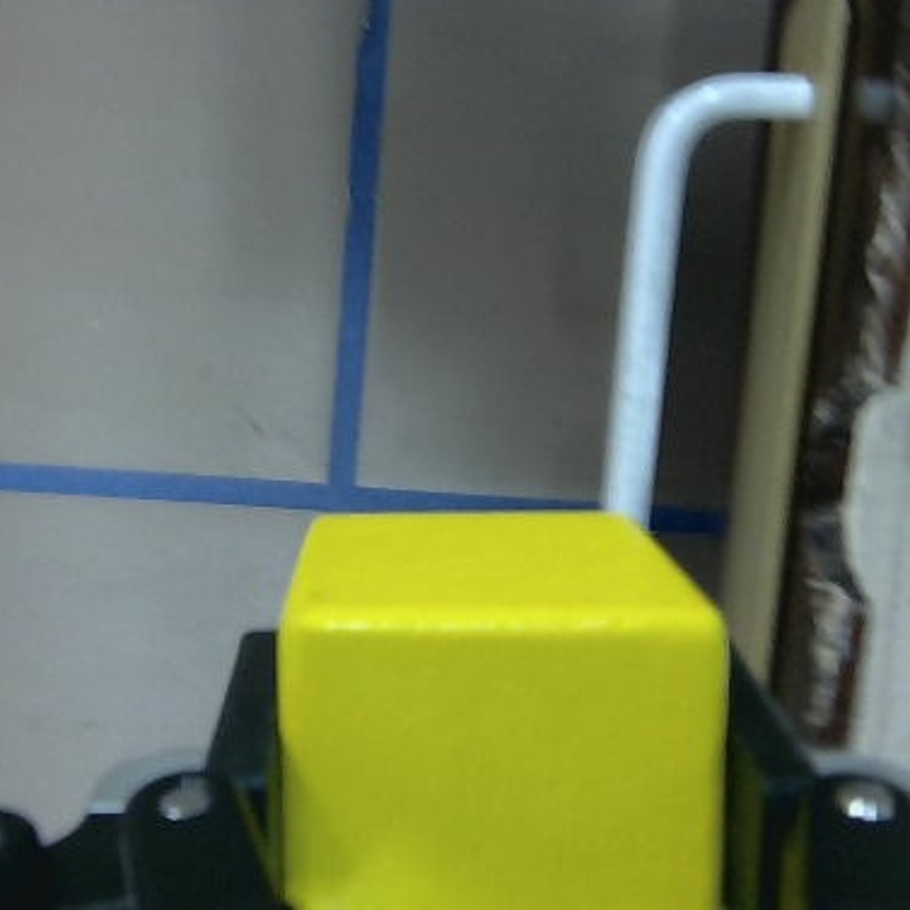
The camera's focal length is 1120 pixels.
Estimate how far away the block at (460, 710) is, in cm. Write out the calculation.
Actual size ≈ 5.1 cm
Edge pixels: (281, 710), (725, 710)
Size in the image = 725 - 281 = 444 px
Distance = focal length · actual size / size in the image = 1120 · 5.1 / 444 = 12.9 cm
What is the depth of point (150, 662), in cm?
39.2
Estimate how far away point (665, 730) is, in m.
0.129
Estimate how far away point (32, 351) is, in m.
0.379
